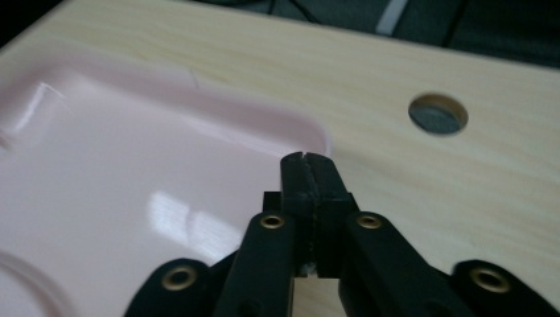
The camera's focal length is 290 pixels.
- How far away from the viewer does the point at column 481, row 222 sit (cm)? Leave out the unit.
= 20.6
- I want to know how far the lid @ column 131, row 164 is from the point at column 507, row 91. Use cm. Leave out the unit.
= 35.6
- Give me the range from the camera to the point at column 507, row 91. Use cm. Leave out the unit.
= 26.0
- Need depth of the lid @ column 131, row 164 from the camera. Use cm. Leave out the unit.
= 27.1
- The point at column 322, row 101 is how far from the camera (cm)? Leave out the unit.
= 28.2
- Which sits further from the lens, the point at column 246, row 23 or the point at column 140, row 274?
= point at column 246, row 23
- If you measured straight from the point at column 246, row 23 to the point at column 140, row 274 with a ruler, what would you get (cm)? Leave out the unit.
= 30.5
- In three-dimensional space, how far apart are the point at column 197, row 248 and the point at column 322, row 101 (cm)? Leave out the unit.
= 17.6
